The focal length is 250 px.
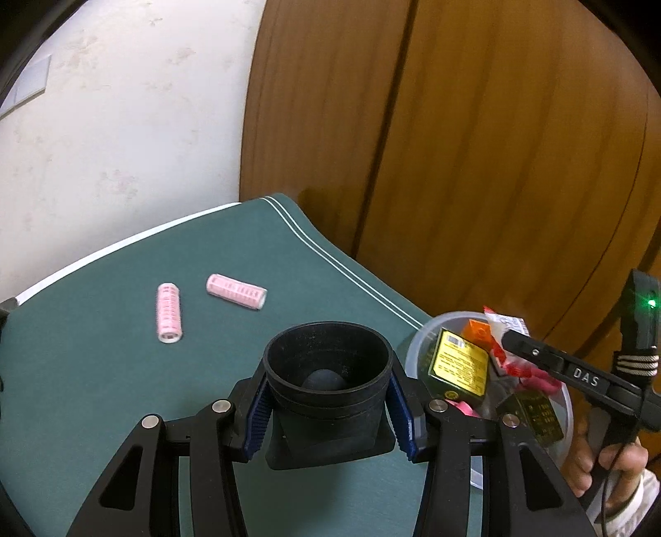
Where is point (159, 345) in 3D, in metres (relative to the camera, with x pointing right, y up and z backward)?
(-0.169, -0.058, -0.208)

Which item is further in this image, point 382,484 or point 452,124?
point 452,124

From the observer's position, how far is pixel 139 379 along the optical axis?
0.177m

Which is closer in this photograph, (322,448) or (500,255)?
(322,448)

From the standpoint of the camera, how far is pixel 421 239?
332mm

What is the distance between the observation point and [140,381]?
0.177 meters

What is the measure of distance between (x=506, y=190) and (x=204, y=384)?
367 millimetres

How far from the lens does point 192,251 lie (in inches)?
12.01

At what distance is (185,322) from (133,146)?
43.6 cm

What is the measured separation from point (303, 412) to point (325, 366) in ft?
0.134

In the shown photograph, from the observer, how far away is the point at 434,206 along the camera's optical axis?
299mm

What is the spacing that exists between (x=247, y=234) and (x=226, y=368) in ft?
0.667

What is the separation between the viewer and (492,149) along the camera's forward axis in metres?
0.215

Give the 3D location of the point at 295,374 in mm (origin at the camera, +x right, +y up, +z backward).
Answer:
(-16, -42, -116)

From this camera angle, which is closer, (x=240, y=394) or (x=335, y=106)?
(x=240, y=394)

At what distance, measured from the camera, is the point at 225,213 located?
0.363 meters

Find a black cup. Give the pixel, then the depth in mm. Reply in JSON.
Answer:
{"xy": [329, 372], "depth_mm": 122}

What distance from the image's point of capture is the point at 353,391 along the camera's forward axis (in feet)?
0.254
